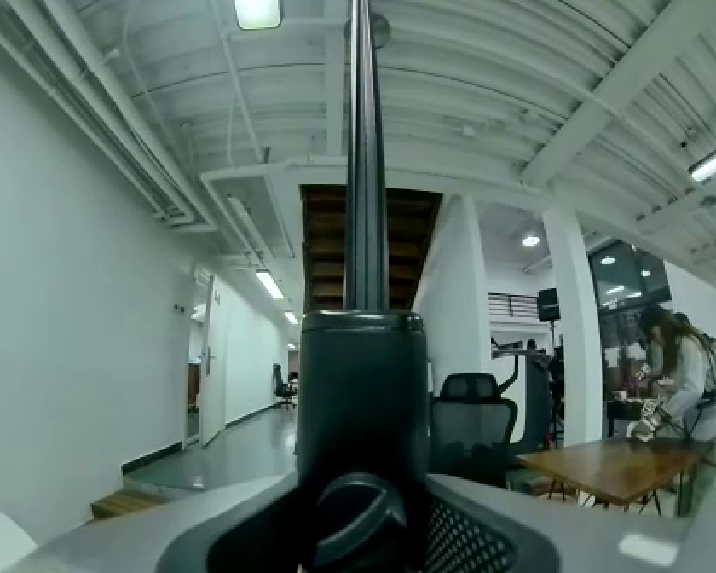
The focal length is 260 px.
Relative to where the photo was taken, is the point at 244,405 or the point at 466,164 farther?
the point at 244,405

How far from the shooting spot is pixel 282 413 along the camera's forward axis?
3707mm

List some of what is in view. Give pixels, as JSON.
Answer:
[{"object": "black frame post", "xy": [365, 398]}]

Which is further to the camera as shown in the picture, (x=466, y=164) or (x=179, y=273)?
(x=179, y=273)

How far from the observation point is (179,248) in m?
2.422

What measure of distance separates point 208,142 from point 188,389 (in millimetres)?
2720

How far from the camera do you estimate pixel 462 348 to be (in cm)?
189.2

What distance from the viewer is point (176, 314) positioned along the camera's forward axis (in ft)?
7.657

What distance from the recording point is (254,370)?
351.6cm

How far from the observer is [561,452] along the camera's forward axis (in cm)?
91.9

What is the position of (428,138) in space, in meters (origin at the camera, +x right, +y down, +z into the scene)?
(0.519, -1.109, 1.834)

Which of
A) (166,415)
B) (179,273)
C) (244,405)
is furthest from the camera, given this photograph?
(244,405)

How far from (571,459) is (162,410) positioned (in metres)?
3.099

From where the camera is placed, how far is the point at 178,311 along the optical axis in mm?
2369

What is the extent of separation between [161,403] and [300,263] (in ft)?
7.417

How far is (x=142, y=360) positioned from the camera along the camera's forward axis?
1.732m

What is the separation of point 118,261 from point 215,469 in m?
1.909

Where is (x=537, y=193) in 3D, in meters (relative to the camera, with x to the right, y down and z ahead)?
(1.472, -0.823, 1.915)
